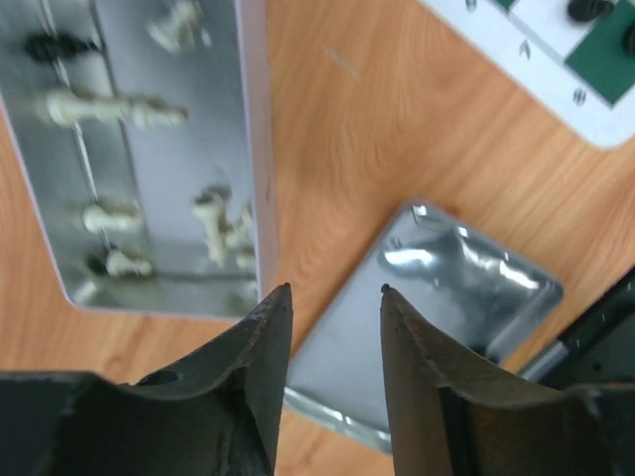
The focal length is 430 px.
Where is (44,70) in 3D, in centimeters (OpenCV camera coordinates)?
(-14.1, -8.6, 22.8)

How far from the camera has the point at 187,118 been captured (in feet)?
0.797

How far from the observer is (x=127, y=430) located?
4.1 cm

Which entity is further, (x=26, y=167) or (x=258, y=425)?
(x=26, y=167)

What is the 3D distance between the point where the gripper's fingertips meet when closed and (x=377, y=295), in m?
0.138

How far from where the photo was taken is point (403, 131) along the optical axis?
23.2cm

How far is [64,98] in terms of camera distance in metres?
0.233

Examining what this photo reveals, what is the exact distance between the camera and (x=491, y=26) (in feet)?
0.664

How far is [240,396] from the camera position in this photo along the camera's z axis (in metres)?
0.070

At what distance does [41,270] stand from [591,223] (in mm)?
360

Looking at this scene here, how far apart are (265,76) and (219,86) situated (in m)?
0.029

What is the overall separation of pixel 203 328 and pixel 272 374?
8.85 inches

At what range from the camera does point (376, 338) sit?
298mm

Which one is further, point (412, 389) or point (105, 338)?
point (105, 338)

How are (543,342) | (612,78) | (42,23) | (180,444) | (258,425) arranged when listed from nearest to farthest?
(180,444) < (258,425) < (612,78) < (42,23) < (543,342)

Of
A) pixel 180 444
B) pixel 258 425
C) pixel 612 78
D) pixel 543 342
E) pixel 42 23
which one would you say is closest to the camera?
pixel 180 444

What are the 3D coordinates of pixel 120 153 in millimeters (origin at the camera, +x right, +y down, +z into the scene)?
(-115, -50, 258)

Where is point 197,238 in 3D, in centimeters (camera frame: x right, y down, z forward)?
(-7.5, 0.0, 27.7)

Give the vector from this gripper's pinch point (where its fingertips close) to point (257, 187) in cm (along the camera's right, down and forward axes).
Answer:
(-3.5, -4.3, 6.1)

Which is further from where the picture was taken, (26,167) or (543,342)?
(543,342)

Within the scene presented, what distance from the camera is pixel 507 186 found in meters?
0.239

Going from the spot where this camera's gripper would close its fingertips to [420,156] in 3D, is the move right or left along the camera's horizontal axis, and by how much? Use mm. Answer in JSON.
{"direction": "right", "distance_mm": 51}

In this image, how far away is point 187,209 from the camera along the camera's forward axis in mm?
269

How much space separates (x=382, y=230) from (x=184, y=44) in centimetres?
14.9

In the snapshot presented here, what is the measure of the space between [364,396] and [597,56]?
264 millimetres

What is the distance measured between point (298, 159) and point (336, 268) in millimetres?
75

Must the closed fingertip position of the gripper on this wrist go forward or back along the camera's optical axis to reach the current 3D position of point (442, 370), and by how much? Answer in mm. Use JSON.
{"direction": "back", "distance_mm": 73}
